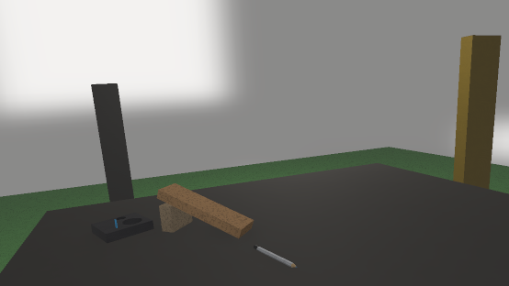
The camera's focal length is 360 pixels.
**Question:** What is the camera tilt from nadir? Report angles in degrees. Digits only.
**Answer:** 83

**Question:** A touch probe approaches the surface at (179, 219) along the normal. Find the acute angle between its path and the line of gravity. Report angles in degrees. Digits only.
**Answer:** 90

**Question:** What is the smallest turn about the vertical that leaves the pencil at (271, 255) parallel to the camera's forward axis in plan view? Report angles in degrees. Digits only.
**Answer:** 36

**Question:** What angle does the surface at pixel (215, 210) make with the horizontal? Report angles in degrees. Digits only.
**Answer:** 20

